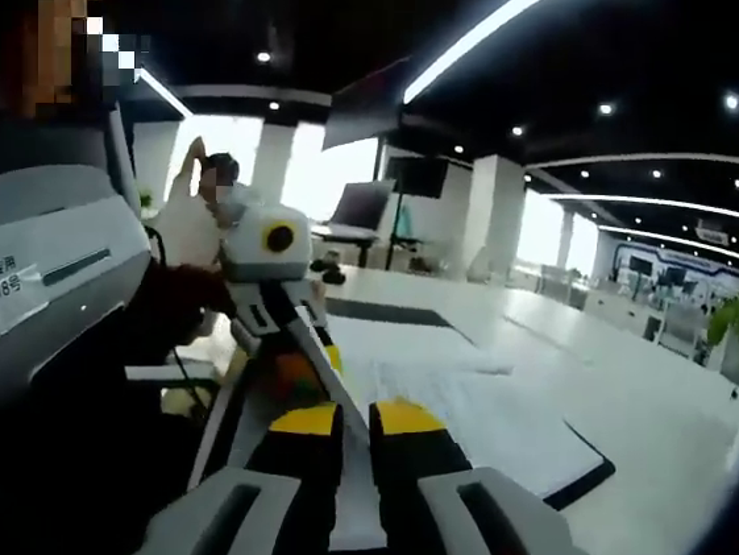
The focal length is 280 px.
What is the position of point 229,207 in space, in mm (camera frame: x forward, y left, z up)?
(214, 120, 60)

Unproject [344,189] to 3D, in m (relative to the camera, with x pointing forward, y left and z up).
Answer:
(1.330, 0.122, 0.437)

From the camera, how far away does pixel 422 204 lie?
490.6 cm

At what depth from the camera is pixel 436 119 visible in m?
3.816

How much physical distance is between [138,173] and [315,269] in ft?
17.429

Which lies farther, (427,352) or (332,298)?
(332,298)

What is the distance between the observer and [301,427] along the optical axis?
85 millimetres

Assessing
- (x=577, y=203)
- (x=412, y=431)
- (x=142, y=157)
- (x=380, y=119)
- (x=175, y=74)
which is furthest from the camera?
(x=577, y=203)

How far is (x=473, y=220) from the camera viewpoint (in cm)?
472.5

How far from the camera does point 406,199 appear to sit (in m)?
4.836

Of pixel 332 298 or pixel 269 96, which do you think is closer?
pixel 332 298

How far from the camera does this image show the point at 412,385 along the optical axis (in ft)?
0.910

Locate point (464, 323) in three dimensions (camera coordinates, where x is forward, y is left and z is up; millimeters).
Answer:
(544, -194, -95)

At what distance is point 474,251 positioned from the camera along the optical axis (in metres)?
4.610

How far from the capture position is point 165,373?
0.409m

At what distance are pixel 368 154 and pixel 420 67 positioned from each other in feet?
7.506

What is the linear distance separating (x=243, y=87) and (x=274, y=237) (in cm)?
456.9

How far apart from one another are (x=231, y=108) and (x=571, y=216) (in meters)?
7.373

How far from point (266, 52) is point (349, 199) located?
8.031 ft

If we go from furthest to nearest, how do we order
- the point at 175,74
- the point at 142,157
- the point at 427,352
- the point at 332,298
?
the point at 142,157 > the point at 175,74 > the point at 332,298 > the point at 427,352

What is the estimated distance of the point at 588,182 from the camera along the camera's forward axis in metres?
4.074

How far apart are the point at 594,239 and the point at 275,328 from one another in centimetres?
741.0

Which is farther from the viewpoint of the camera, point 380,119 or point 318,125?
point 318,125
